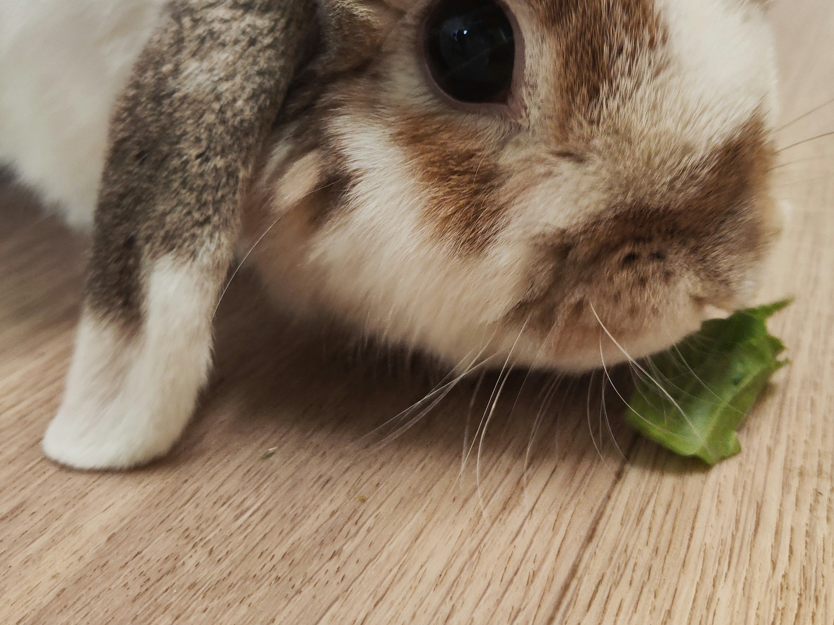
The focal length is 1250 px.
> please estimate depth for the piece of lettuce
Tell me briefly.
18.9 cm.
